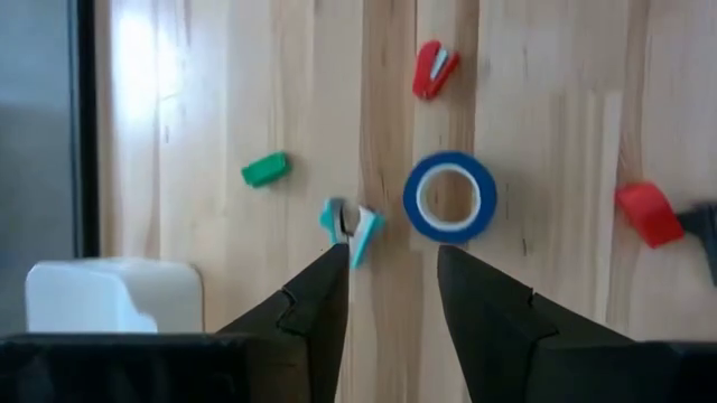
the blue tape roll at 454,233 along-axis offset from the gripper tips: 12.6 centimetres.
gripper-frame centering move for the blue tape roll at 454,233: Right 5.2 centimetres, down 4.6 centimetres.
